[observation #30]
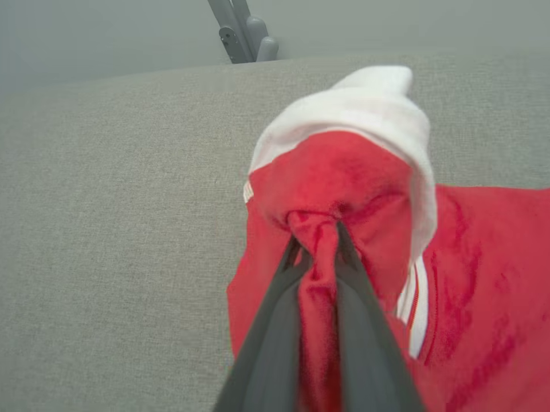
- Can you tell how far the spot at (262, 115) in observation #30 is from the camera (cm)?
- Roughly 29cm
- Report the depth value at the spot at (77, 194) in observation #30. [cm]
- Roughly 32cm
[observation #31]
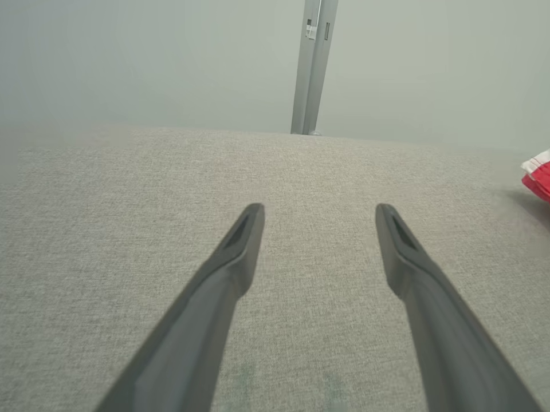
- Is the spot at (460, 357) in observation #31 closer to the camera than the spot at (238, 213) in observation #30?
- Yes
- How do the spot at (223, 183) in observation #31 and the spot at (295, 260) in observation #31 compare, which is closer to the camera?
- The spot at (295, 260) in observation #31
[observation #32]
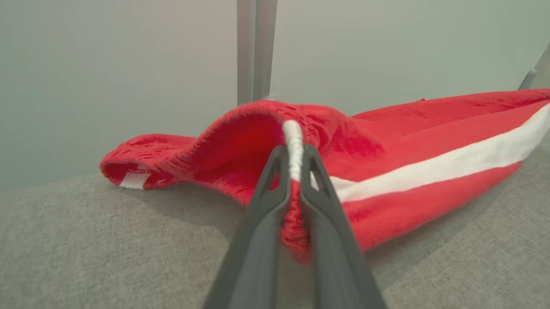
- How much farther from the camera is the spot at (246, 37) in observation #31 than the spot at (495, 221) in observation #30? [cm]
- 39cm
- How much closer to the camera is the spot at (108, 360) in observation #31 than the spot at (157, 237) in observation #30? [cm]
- 12cm
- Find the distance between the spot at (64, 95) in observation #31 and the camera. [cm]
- Roughly 63cm
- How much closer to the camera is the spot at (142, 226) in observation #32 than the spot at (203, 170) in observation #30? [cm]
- 14cm
